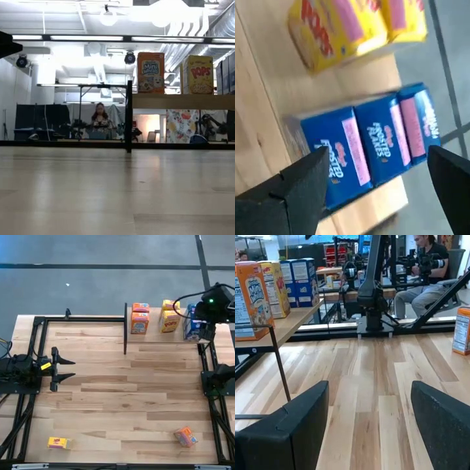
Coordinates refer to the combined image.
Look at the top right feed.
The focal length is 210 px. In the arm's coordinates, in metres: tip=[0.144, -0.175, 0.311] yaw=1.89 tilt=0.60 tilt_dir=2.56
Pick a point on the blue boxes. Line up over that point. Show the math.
Blue boxes: pixel (376, 147)
Where the gripper would land: (338, 141)
Offset right in the picture ≈ 0.034 m
Offset up in the picture ≈ -0.007 m
Picture right, in the arm's axes = (cos(yaw), sin(yaw)) = (cos(1.89), sin(1.89)) = (-0.314, 0.949)
Picture up, in the arm's axes = (-sin(yaw), cos(yaw)) = (-0.949, -0.314)
Move = offset right × picture right + offset up × picture up = 0.034 × (-0.314, 0.949) + (-0.007) × (-0.949, -0.314) = (-0.004, 0.034) m
New position = tip + move = (0.144, -0.175) + (-0.004, 0.034) = (0.140, -0.141) m
Length of the move = √((-0.004)² + 0.034²) = 0.034 m
Lined up before the move (within 0.02 m)? 0.034 ≥ 0.02, so no
